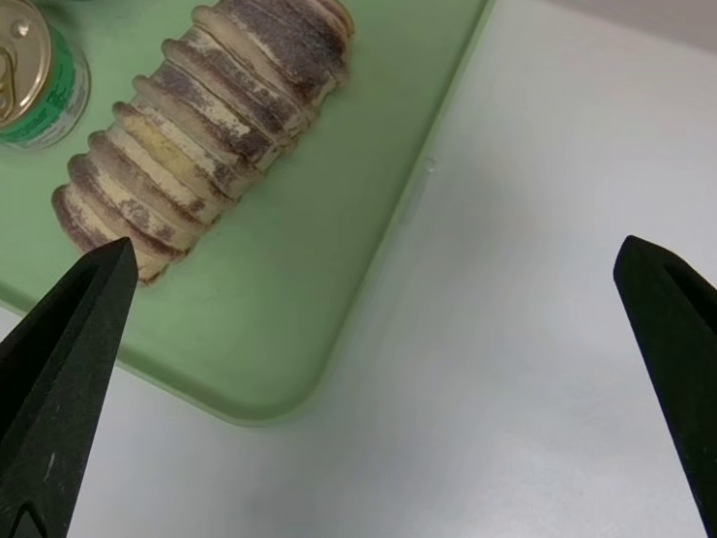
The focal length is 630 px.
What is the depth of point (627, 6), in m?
0.271
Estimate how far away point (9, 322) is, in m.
0.305
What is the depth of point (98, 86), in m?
0.308
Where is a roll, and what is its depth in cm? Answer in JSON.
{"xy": [208, 115], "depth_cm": 25.4}
